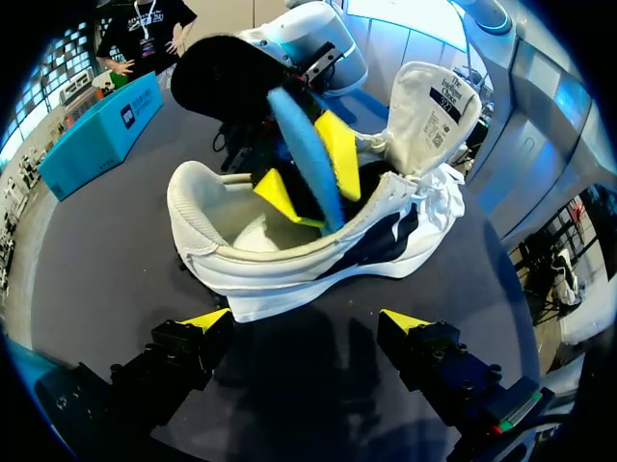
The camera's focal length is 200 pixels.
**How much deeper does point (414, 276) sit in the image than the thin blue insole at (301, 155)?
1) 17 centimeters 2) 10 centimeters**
2

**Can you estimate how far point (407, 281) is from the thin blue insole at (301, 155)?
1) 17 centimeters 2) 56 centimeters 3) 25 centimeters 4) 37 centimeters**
1

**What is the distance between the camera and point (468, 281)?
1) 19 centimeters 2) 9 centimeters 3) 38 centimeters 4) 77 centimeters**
1

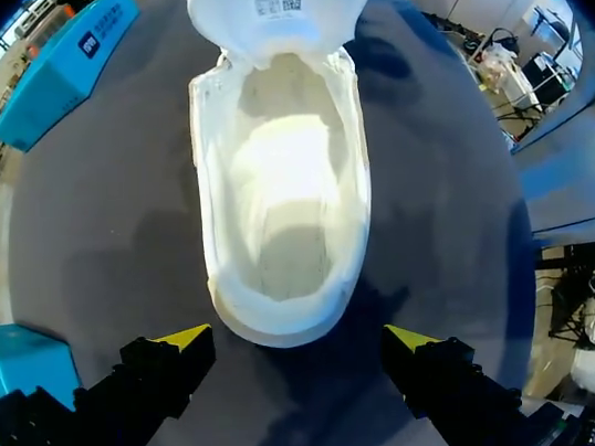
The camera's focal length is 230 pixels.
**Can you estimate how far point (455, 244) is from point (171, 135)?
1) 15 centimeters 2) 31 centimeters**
2

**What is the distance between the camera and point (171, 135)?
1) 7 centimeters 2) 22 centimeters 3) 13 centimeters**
2

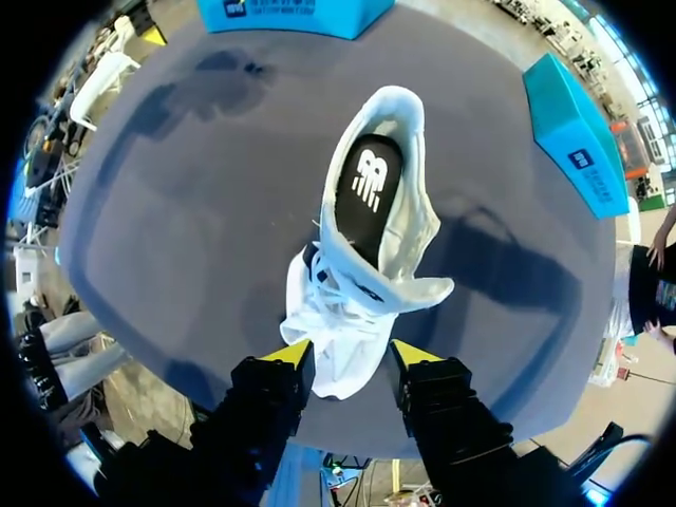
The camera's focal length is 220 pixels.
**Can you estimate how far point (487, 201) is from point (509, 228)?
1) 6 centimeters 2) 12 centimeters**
1

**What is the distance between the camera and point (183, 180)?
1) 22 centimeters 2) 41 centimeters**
1

